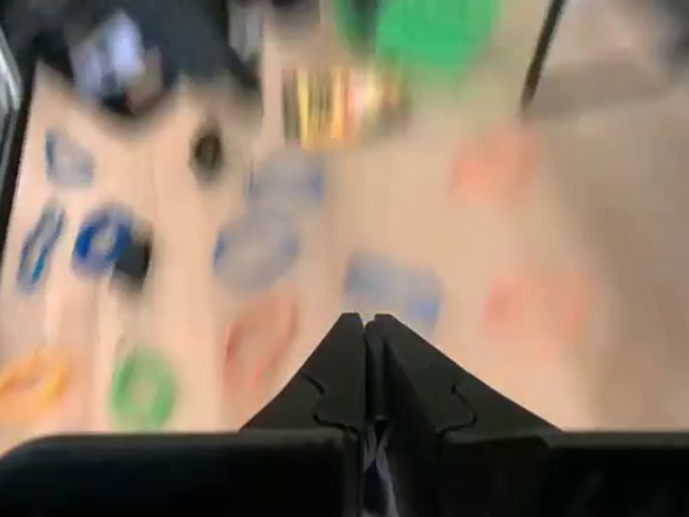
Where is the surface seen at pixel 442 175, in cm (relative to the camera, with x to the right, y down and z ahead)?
(8.2, -6.9, 39.3)

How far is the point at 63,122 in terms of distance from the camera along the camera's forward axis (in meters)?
0.473

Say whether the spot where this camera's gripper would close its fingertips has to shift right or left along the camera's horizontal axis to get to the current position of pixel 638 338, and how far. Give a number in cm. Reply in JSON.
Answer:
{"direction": "right", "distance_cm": 18.8}

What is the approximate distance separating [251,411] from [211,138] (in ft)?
0.841

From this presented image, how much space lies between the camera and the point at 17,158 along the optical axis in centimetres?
46.1

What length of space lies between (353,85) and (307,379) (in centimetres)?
42.5

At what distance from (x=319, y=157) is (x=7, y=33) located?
0.390 meters

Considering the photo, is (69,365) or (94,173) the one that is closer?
(69,365)

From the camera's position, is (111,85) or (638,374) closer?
(111,85)

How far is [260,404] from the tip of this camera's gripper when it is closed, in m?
0.233

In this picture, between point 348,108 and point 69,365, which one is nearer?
point 69,365

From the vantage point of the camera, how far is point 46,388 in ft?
1.096

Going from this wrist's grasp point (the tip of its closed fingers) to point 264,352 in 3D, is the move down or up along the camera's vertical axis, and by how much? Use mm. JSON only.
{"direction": "down", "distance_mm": 50}

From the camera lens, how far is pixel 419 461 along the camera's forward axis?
0.235 ft

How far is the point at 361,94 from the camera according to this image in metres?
0.447

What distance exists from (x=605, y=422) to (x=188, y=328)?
0.948 ft

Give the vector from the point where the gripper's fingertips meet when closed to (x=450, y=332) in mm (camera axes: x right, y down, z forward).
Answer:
(67, 34, 220)

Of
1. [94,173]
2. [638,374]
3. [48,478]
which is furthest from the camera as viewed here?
[94,173]

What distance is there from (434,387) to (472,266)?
29.3cm

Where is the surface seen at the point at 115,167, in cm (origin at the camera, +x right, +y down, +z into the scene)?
(-21.8, -8.7, 43.5)

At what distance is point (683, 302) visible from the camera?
0.324 metres

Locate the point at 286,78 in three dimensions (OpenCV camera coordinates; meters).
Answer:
(-0.059, -0.182, 0.469)

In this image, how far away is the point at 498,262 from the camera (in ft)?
1.153

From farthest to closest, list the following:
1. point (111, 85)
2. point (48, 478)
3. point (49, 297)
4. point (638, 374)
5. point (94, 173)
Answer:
point (94, 173), point (49, 297), point (638, 374), point (111, 85), point (48, 478)

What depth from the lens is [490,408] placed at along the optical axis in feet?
0.212

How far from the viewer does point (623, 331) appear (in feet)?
1.046

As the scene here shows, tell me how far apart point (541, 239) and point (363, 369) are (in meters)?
0.317
